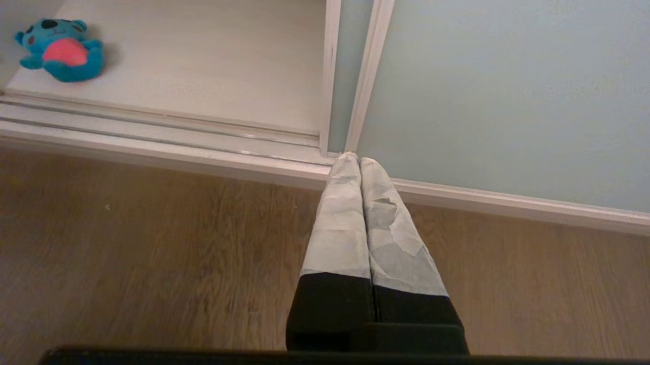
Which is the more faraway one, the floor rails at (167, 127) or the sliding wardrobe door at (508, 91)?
The floor rails
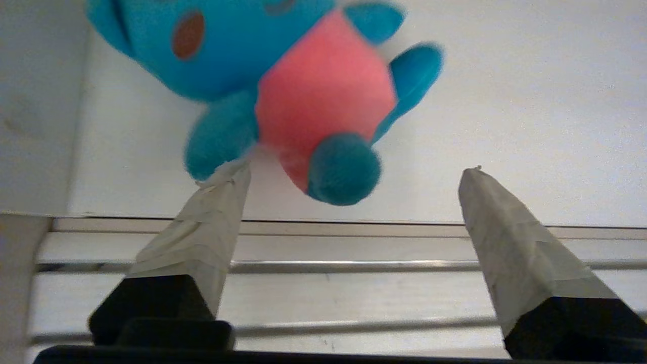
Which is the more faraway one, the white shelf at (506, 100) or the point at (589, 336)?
The white shelf at (506, 100)
